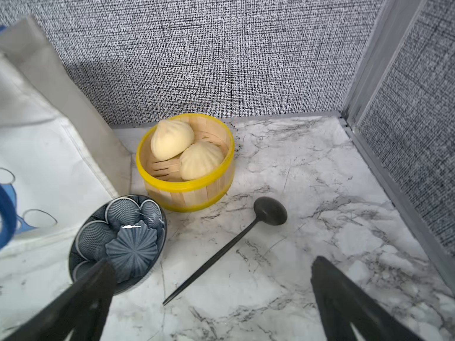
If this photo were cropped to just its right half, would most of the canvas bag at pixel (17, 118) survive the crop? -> no
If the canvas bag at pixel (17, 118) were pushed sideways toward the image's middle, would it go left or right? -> right
